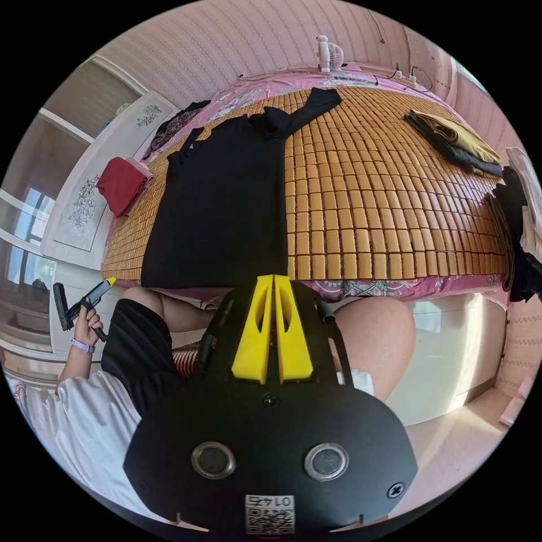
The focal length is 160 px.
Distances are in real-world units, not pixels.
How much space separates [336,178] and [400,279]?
0.640 ft

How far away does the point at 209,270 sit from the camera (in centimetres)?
28.4

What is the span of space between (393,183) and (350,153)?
10.3 cm

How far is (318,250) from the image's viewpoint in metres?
0.223

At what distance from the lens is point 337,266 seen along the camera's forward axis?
0.696 ft

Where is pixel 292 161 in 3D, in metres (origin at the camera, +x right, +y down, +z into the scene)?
(0.040, -0.234, 0.272)

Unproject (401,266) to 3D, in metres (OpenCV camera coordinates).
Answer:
(0.180, -0.014, 0.179)

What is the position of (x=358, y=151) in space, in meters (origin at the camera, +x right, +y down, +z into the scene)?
(0.173, -0.251, 0.230)

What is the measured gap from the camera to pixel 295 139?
28.5 cm

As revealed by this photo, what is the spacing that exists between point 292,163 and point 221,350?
1.112 ft

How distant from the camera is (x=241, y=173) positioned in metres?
0.308

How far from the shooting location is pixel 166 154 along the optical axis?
57.5 cm

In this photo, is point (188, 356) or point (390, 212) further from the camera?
point (188, 356)

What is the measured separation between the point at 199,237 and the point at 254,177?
171 mm

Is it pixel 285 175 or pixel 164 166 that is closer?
pixel 285 175

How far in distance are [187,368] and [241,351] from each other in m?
0.304

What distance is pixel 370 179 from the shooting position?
0.701 feet

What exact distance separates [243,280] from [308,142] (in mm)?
326

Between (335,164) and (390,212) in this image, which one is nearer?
(390,212)

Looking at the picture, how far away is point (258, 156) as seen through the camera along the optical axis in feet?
0.991

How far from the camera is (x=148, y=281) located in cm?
36.1

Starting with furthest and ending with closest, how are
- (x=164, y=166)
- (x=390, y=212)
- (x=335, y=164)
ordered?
(x=164, y=166) → (x=335, y=164) → (x=390, y=212)

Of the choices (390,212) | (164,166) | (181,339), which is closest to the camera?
(390,212)
